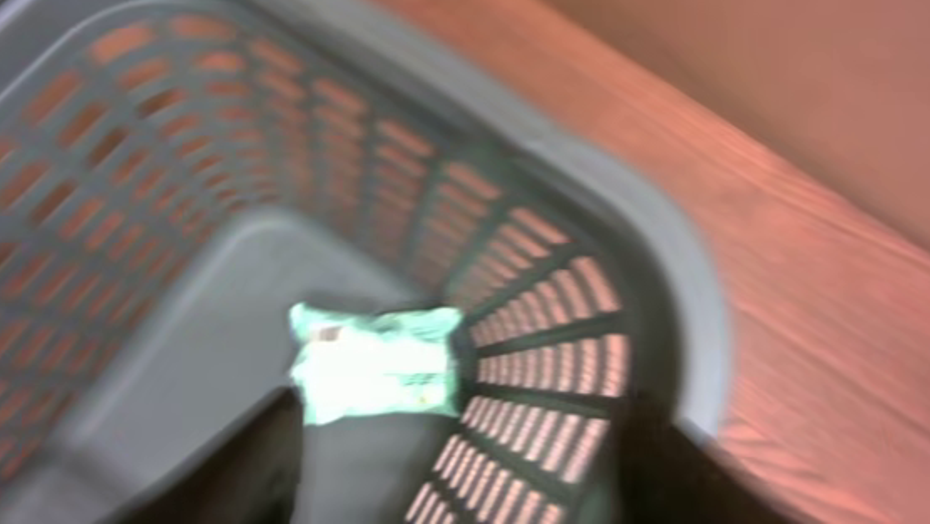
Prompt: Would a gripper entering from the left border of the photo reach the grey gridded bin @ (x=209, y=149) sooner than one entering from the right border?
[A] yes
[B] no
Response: [A]

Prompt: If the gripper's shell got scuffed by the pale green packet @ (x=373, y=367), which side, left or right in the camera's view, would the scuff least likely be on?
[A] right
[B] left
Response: [A]

